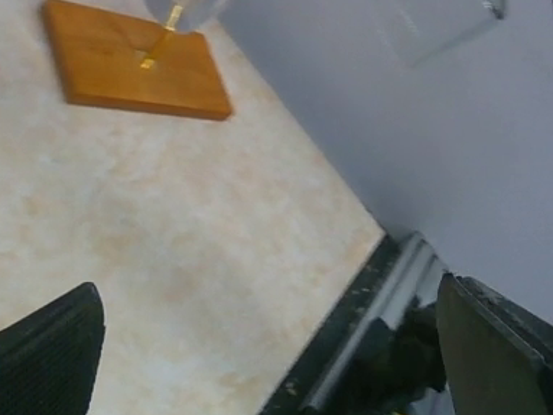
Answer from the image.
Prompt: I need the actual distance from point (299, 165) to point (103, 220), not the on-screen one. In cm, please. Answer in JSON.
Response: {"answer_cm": 32.4}

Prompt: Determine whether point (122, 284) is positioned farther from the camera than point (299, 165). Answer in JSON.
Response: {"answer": false}

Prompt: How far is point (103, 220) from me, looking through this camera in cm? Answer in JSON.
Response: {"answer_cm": 57.9}

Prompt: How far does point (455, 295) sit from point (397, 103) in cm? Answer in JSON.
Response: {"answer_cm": 77.5}

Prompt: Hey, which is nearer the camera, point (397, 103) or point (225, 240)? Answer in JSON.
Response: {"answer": "point (225, 240)"}

